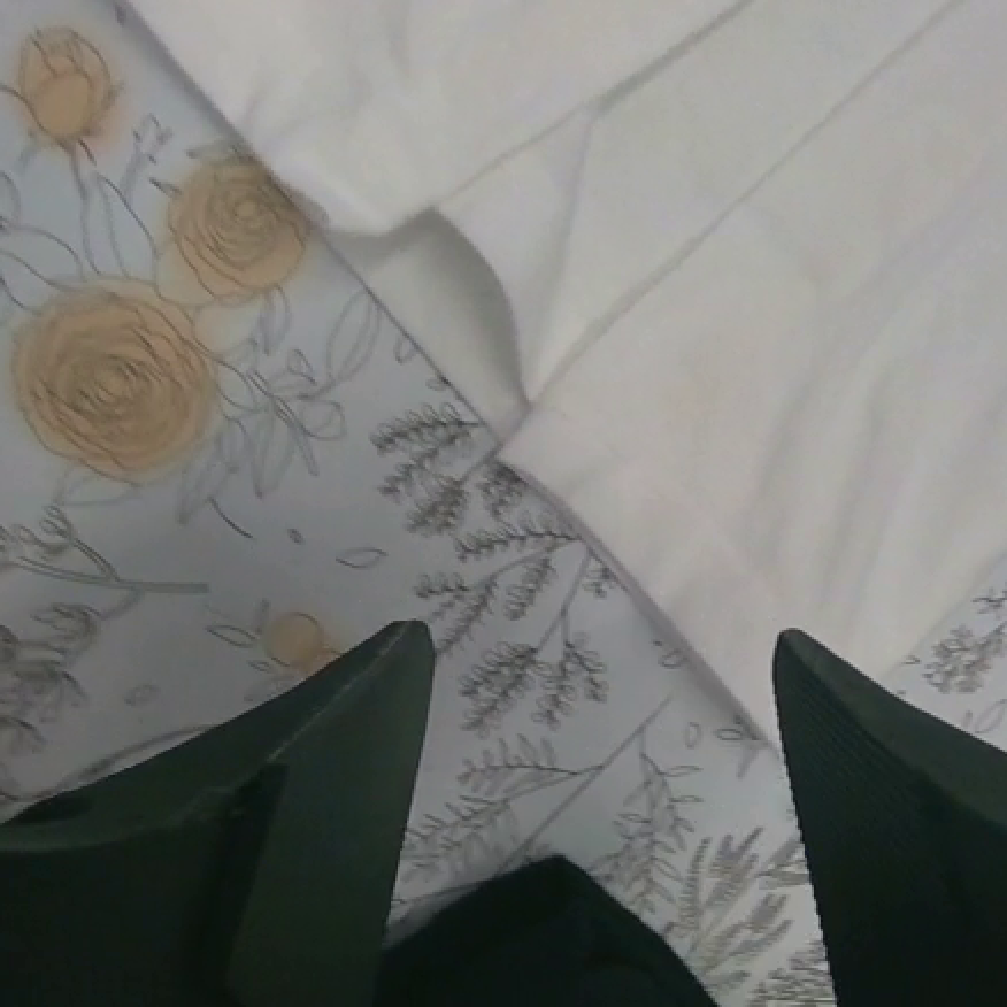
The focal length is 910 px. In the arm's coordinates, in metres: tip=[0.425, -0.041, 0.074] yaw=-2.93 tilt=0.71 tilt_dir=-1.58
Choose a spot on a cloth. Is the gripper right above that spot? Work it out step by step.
Cloth: at (536, 978)
Going straight down, the gripper lands at: (549, 566)
Gap right in the image ≈ -0.006 m
Gap up in the image ≈ -0.090 m
Image right, in the arm's axes = (cos(yaw), sin(yaw)) = (cos(-2.93), sin(-2.93)) = (-0.978, -0.210)
Image up, in the arm's axes = (-sin(yaw), cos(yaw)) = (0.210, -0.978)
Move = gap right × image right + gap up × image up = -0.006 × (-0.978, -0.210) + (-0.090) × (0.210, -0.978) = (-0.013, 0.089) m
New position = tip + move = (0.425, -0.041) + (-0.013, 0.089) = (0.412, 0.048) m
Length of the move = √((-0.013)² + 0.089²) = 0.090 m
Lined up (within 0.02 m)? 0.090 ≥ 0.02, so no
